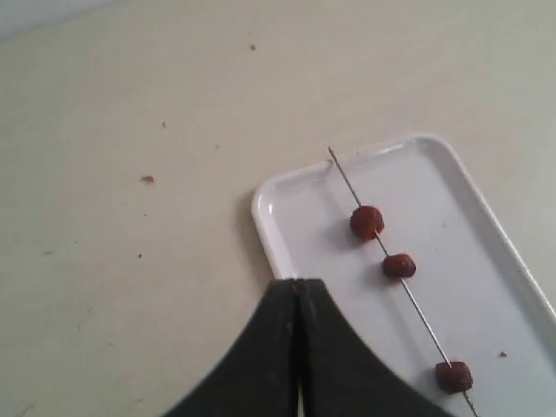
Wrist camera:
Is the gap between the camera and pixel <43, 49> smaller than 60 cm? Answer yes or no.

Yes.

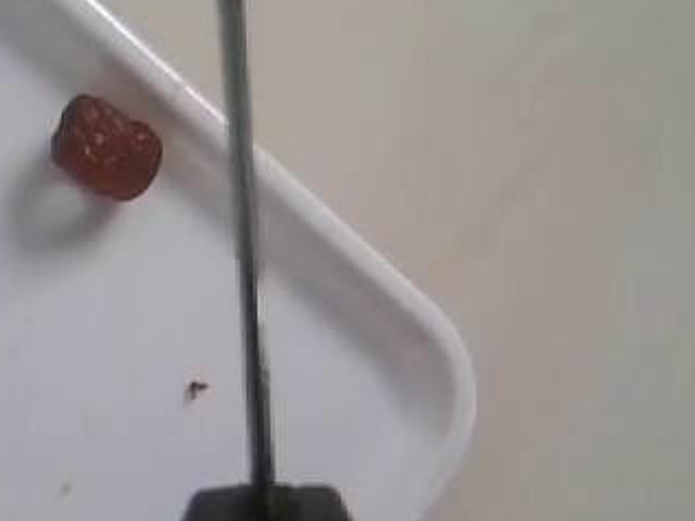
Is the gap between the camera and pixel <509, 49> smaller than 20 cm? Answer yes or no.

No.

